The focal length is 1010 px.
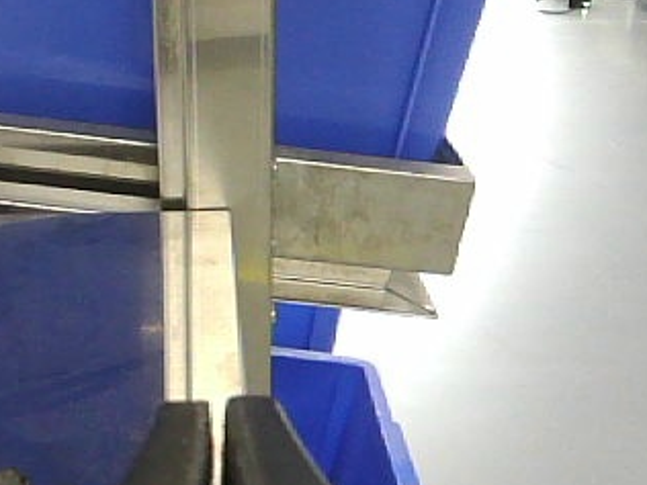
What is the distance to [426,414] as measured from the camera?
6.296 feet

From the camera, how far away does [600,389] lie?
2.03m

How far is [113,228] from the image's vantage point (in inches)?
21.30

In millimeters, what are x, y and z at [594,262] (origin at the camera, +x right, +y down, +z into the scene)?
(635, 47, 2487)

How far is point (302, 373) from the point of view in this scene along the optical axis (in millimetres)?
1220

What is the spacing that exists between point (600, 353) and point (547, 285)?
279mm

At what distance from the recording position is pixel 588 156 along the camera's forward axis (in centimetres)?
308.1

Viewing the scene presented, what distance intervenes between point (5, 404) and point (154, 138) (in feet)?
0.82

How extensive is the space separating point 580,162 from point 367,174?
2.53 m

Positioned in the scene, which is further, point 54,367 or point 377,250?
point 377,250

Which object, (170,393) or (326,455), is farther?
(326,455)

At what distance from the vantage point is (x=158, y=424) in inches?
4.53

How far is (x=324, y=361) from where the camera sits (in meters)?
1.21

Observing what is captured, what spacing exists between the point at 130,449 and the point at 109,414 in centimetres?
2.3

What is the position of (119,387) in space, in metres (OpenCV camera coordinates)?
(-0.083, 0.060, 0.408)

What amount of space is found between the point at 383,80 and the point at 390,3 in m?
0.05

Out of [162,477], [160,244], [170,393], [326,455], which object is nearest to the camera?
[162,477]

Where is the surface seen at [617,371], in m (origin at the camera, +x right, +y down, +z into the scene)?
(0.574, 0.254, 2.087)

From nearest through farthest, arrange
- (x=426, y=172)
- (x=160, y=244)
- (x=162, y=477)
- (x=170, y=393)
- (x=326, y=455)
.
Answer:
(x=162, y=477), (x=170, y=393), (x=160, y=244), (x=426, y=172), (x=326, y=455)

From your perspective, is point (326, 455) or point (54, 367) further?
point (326, 455)

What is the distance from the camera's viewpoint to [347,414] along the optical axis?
1233 mm

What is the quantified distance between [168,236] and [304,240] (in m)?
0.13

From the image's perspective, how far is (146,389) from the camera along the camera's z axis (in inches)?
16.08
